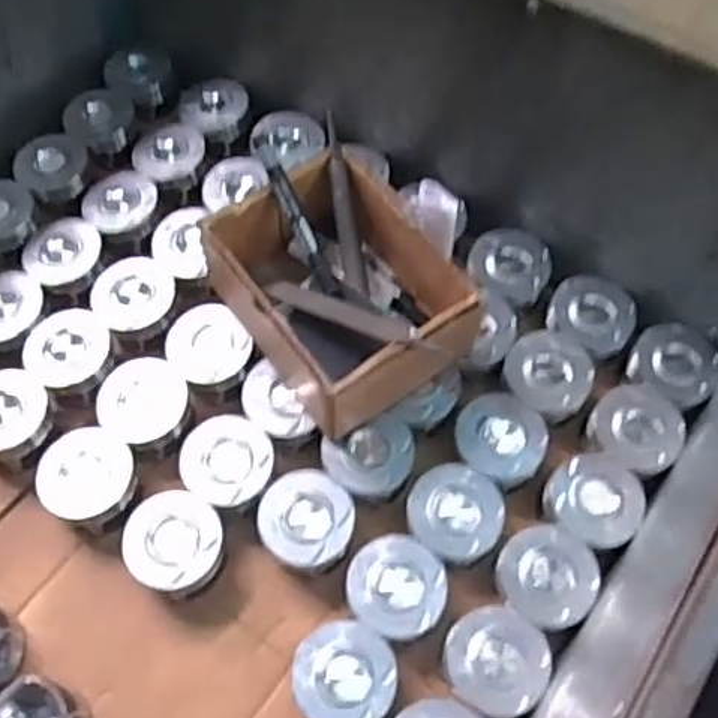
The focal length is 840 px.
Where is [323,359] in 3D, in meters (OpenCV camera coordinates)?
(-0.031, 0.000, 0.713)

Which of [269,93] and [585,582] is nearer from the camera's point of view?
[585,582]

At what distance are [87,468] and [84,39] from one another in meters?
0.456

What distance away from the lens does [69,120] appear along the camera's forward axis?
0.861 metres

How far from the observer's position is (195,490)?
670 mm

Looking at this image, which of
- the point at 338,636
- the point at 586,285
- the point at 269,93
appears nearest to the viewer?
the point at 338,636

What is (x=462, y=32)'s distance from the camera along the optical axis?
0.674 metres

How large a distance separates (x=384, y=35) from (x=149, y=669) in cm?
56.3

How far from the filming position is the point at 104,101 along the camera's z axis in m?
0.870

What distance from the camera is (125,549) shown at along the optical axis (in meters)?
0.646

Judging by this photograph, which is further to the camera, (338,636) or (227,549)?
(227,549)

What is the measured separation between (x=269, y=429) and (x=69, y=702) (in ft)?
0.820

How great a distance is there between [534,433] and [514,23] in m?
0.323

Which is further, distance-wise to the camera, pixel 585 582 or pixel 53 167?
pixel 53 167

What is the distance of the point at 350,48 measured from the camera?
0.774 meters

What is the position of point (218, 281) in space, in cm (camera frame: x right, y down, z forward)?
(-12.4, -6.9, 73.4)

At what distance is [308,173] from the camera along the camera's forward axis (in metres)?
0.731

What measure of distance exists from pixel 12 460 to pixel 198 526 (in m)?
0.183

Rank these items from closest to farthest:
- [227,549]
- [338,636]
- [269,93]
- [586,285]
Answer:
1. [338,636]
2. [227,549]
3. [586,285]
4. [269,93]

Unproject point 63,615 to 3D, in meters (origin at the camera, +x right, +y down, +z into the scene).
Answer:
(-0.232, 0.201, 0.656)

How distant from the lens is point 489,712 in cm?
60.2

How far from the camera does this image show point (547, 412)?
2.387ft

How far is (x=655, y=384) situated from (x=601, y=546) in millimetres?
160
